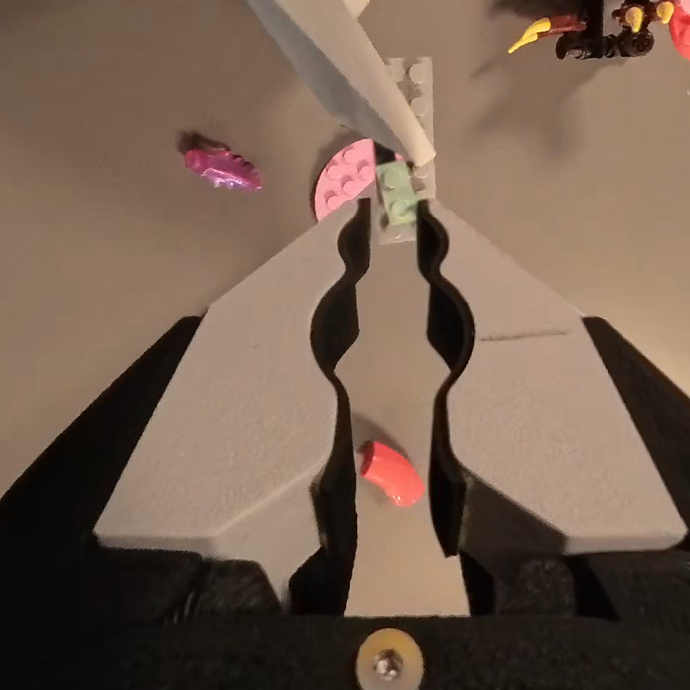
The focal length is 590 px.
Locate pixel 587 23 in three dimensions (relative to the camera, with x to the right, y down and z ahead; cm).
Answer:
(8.1, -10.8, 17.5)

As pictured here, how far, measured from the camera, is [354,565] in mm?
293

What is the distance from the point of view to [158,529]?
71 millimetres

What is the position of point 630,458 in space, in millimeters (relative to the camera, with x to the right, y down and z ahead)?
(36, 13, 73)

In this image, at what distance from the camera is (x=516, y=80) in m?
0.20

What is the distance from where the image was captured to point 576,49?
0.18 meters

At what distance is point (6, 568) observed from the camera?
69 mm

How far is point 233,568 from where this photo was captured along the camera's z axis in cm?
6.7

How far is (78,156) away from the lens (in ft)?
0.70

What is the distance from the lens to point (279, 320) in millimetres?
97

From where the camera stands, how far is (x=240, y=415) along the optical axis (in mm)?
83
